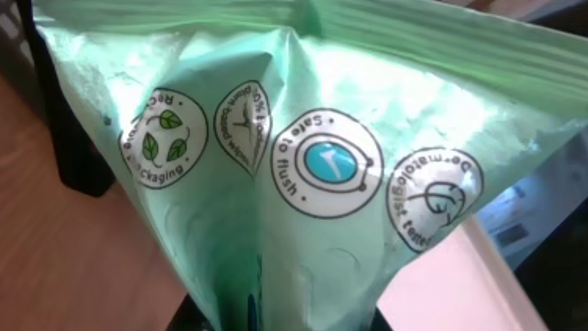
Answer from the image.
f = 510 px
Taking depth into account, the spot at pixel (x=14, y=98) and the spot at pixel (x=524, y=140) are 61.6 cm apart.
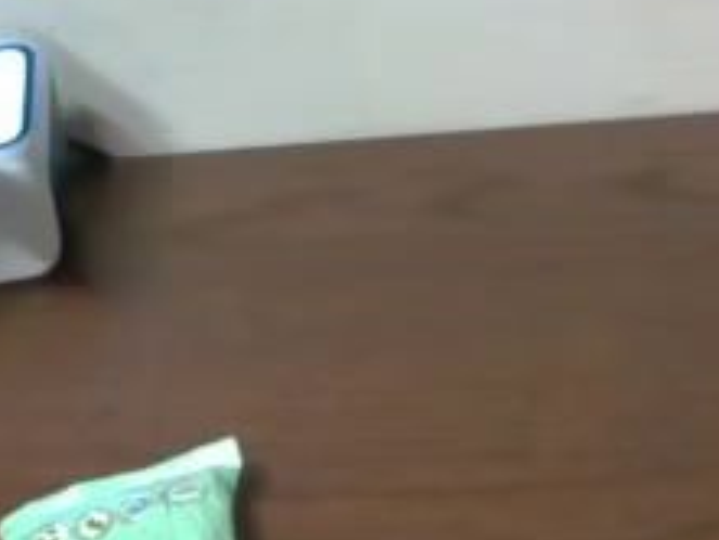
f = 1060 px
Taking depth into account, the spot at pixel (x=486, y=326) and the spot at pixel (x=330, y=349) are 6.3 cm apart.
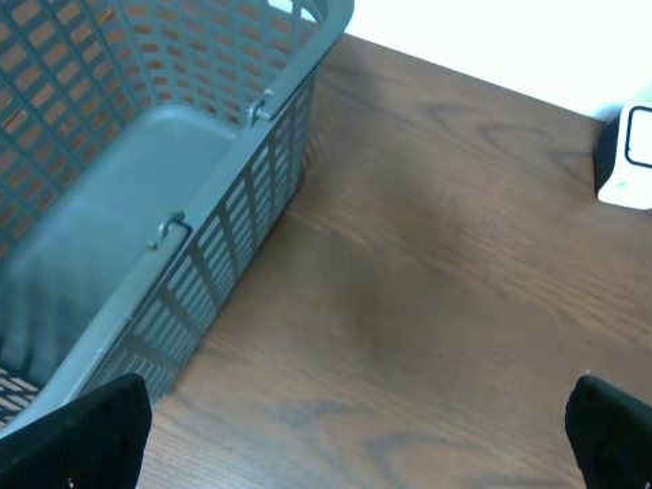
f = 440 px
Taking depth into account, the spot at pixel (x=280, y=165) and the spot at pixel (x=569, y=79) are 49.4 cm apart.
